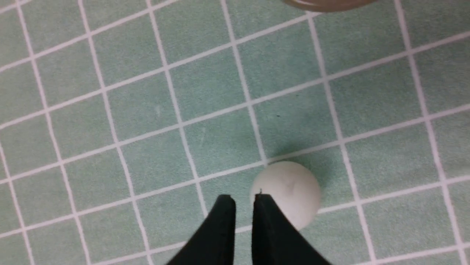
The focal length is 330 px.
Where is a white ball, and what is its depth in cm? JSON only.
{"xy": [286, 181], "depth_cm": 19.9}
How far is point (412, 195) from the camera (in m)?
0.196
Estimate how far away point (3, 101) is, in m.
0.250
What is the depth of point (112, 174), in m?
0.235
